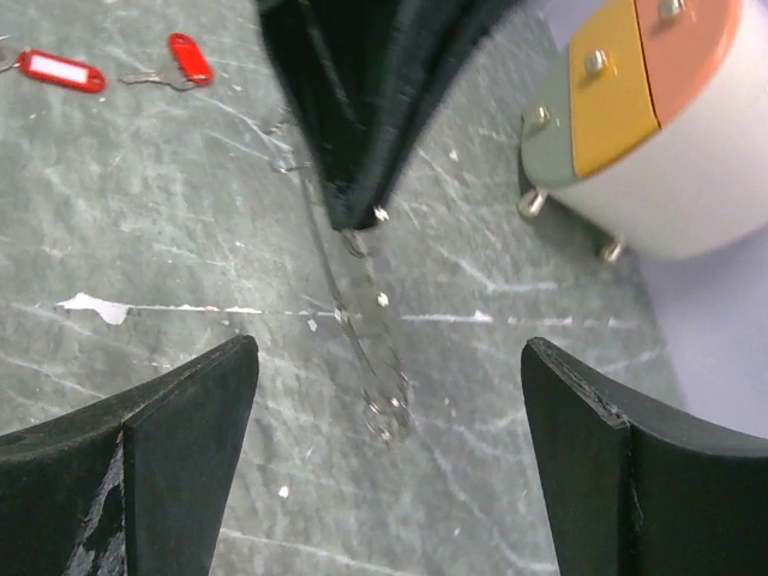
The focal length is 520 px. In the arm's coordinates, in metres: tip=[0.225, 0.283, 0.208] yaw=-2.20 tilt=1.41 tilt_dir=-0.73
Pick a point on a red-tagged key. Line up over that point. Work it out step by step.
Red-tagged key: pixel (51, 69)
Going straight down, the gripper lands at: (206, 461)
Offset right in the picture: about -0.145 m
Offset up in the picture: about 0.230 m
Picture right, in the arm's axes = (cos(yaw), sin(yaw)) = (cos(-2.20), sin(-2.20)) = (-0.589, -0.808)
Picture up, in the arm's axes = (-sin(yaw), cos(yaw)) = (0.808, -0.589)
Move = offset right * picture right + offset up * picture up = -0.145 * (-0.589, -0.808) + 0.230 * (0.808, -0.589) = (0.271, -0.018) m
Target = tip + move = (0.225, 0.283) + (0.271, -0.018) = (0.496, 0.265) m
Length of the move = sqrt(0.271^2 + (-0.018)^2) = 0.272 m
Lined up before the move (within 0.02 m)? 0.272 >= 0.02, so no
